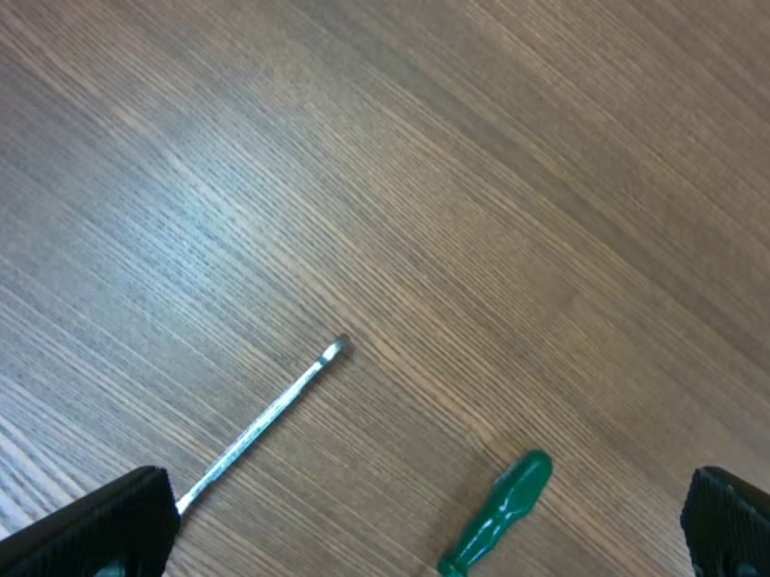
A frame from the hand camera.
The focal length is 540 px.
Find the depth of the green-handled screwdriver. I need it in m.
Answer:
0.257 meters.
Find the depth of the thin metal shaft @ [335, 351]. I need it in m.
Answer:
0.259 meters.
how much left or right till im lined up with the thin metal shaft @ [335, 351]
I need it in m.
Answer:
Left 0.047 meters.
State the lateral offset of the green-handled screwdriver with respect to the gripper tips. I need it in m.
Answer:
Right 0.041 meters.
